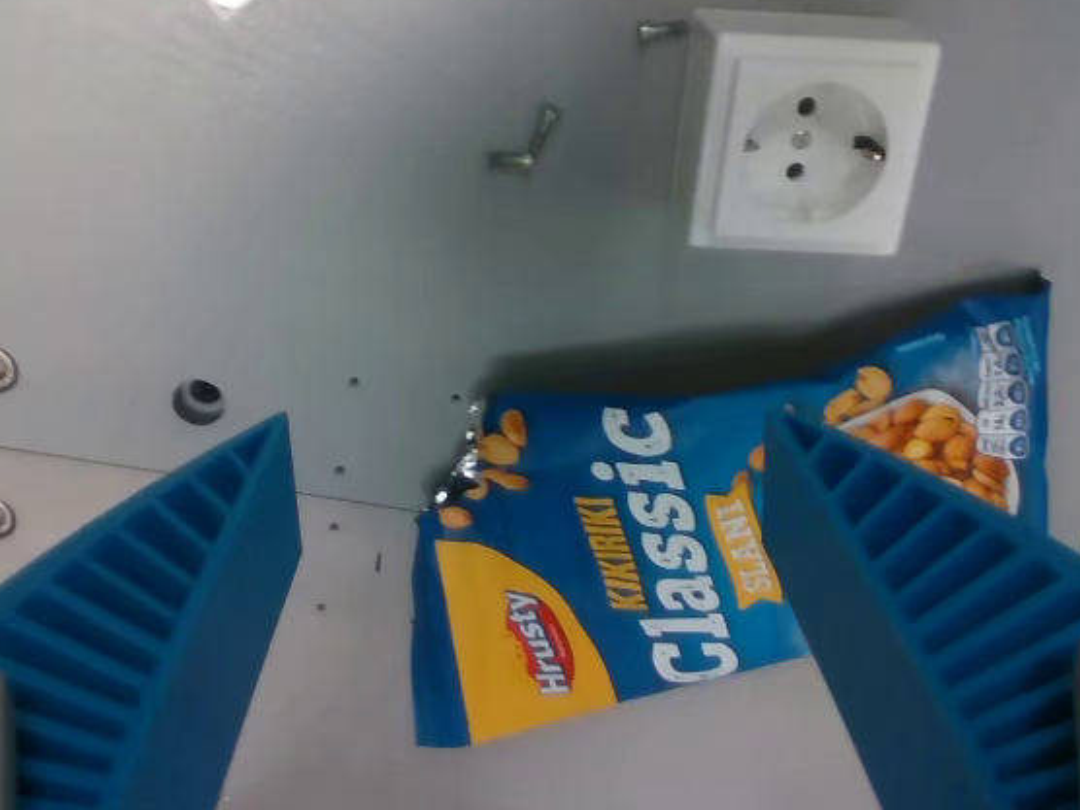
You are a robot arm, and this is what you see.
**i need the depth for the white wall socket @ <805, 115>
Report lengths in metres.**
0.345 m

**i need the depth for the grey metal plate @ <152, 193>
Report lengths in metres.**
0.388 m

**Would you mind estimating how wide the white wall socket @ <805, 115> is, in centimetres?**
6.9 cm

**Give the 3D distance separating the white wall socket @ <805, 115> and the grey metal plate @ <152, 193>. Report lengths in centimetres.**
20.9 cm

